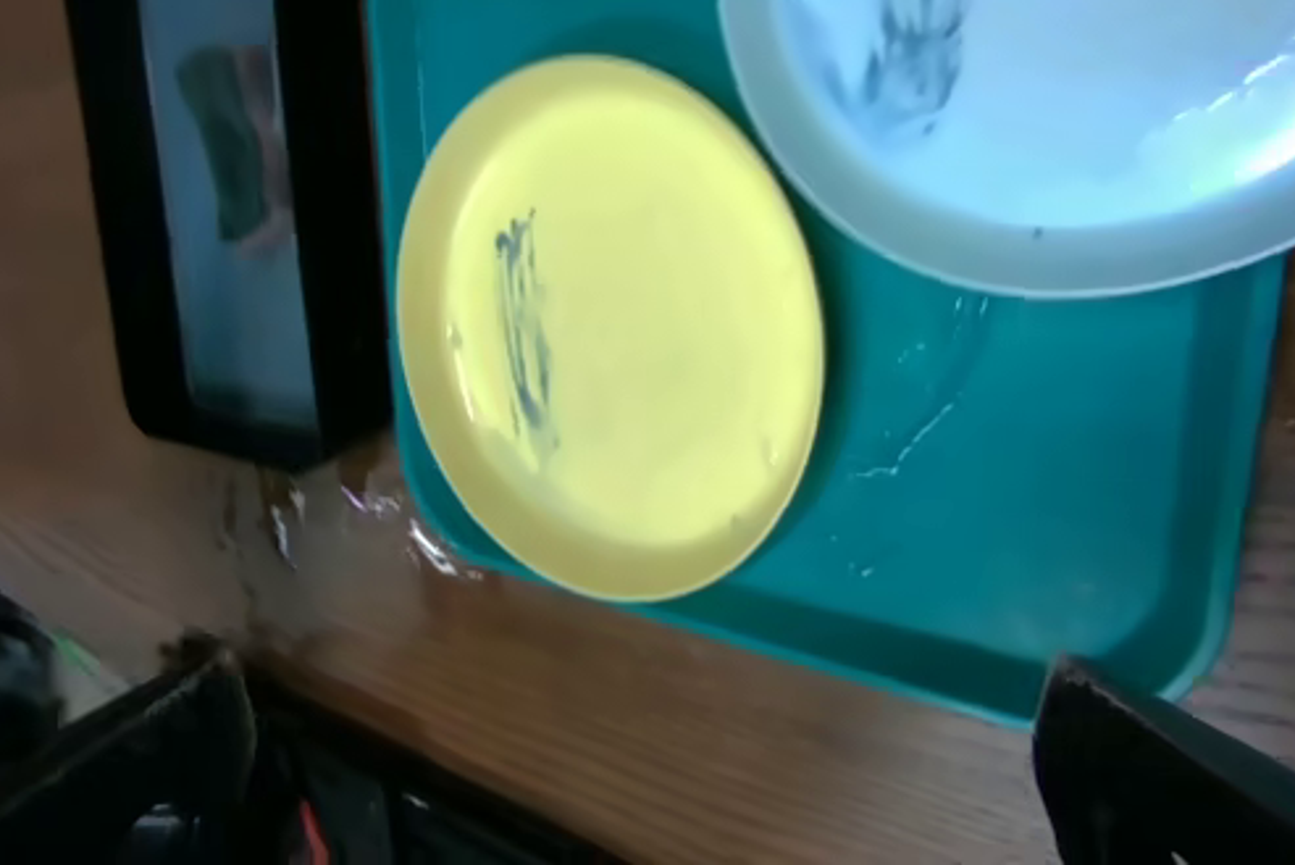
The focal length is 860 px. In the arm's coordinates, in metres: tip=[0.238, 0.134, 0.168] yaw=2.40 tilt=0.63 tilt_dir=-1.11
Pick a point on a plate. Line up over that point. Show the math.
Plate: at (608, 308)
Spot straight below the gripper: (994, 405)
Offset right in the image ≈ -0.134 m
Offset up in the image ≈ 0.016 m
Image right, in the arm's axes = (cos(yaw), sin(yaw)) = (cos(2.40), sin(2.40)) = (-0.737, 0.675)
Image up, in the arm's axes = (-sin(yaw), cos(yaw)) = (-0.675, -0.737)
Move = offset right × image right + offset up × image up = -0.134 × (-0.737, 0.675) + 0.016 × (-0.675, -0.737) = (0.088, -0.102) m
Target = tip + move = (0.238, 0.134) + (0.088, -0.102) = (0.326, 0.032) m
Distance to move = √(0.088² + (-0.102)²) = 0.135 m
Lined up before the move (within 0.02 m)? 0.135 ≥ 0.02, so no
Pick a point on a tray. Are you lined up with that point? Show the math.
Tray: at (1009, 532)
Spot straight below the gripper: (994, 405)
Offset right in the image ≈ 0.007 m
Offset up in the image ≈ -0.036 m
Image right, in the arm's axes = (cos(yaw), sin(yaw)) = (cos(2.40), sin(2.40)) = (-0.737, 0.675)
Image up, in the arm's axes = (-sin(yaw), cos(yaw)) = (-0.675, -0.737)
Move = offset right × image right + offset up × image up = 0.007 × (-0.737, 0.675) + (-0.036) × (-0.675, -0.737) = (0.019, 0.031) m
Target = tip + move = (0.238, 0.134) + (0.019, 0.031) = (0.257, 0.165) m
Distance to move = √(0.019² + 0.031²) = 0.036 m
Lined up (within 0.02 m)? 0.036 ≥ 0.02, so no
